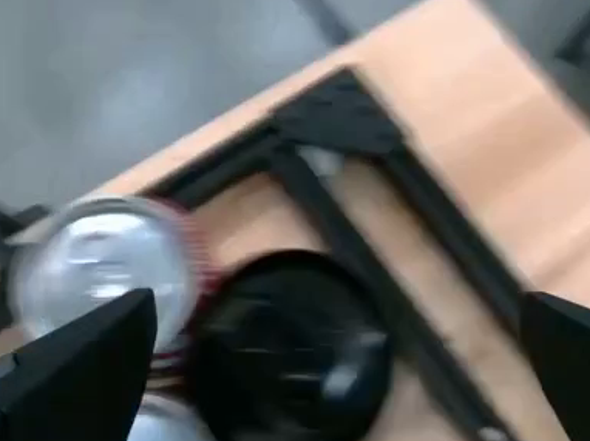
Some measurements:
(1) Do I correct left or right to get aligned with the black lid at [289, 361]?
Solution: Left.
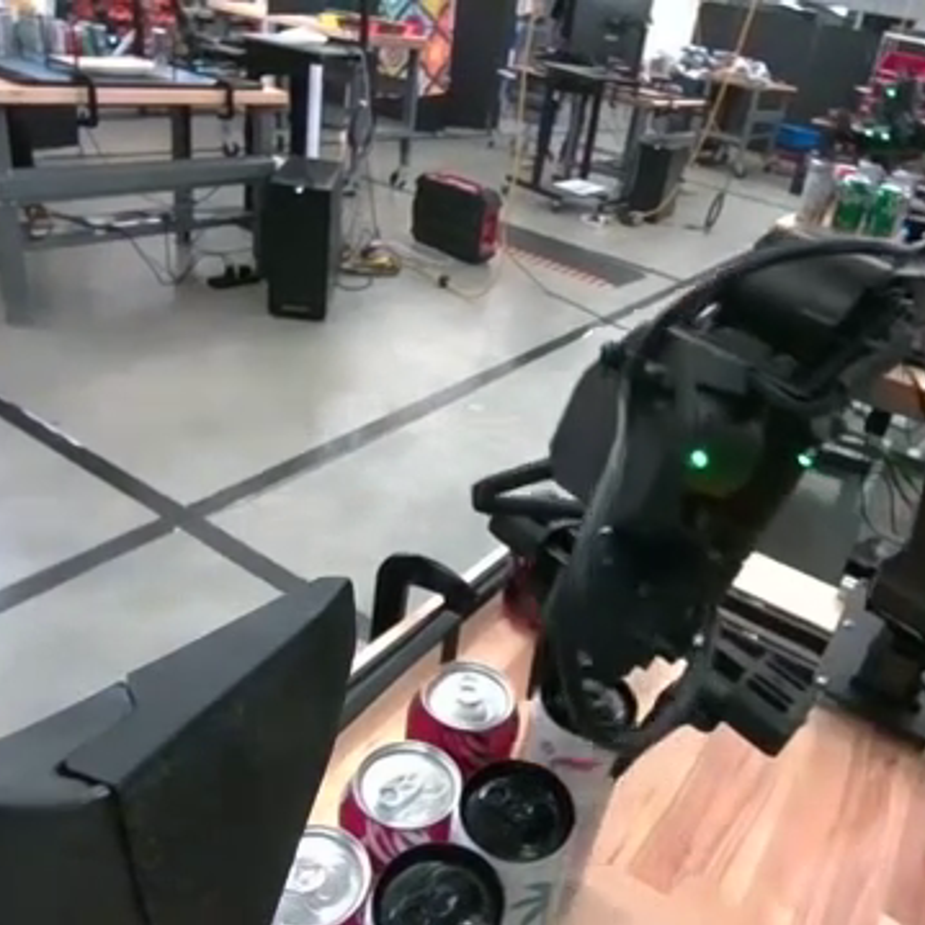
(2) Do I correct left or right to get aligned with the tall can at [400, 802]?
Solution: Left.
